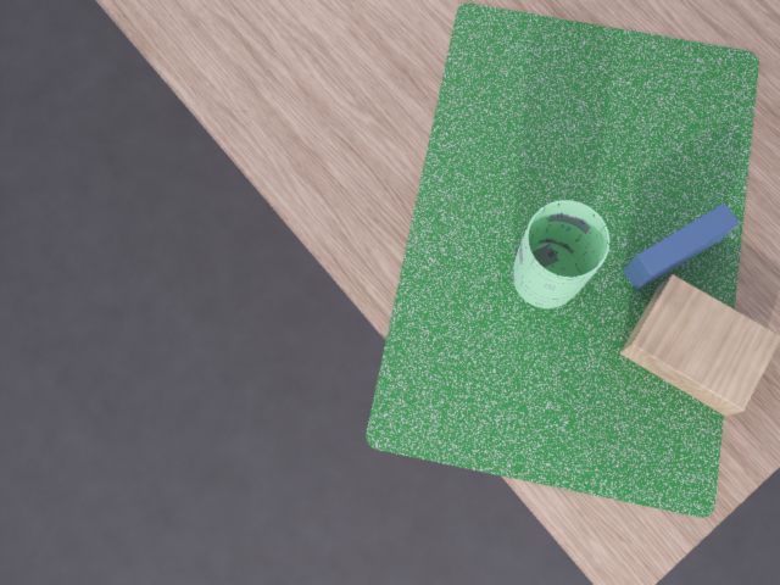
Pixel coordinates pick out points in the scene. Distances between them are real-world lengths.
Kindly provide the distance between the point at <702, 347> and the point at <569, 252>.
0.158 metres
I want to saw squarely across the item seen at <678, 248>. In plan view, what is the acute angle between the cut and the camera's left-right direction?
62 deg
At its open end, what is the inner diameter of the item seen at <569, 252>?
0.070 metres
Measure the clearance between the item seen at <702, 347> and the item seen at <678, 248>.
0.007 metres
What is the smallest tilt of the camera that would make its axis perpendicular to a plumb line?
74 deg
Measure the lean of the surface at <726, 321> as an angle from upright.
90 deg
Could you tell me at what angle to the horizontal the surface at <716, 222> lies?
0 deg
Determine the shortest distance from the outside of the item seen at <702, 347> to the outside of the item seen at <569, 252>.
0.066 metres
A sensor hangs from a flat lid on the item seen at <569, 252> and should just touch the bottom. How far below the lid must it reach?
0.106 metres
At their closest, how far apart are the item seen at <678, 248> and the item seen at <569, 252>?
0.042 metres
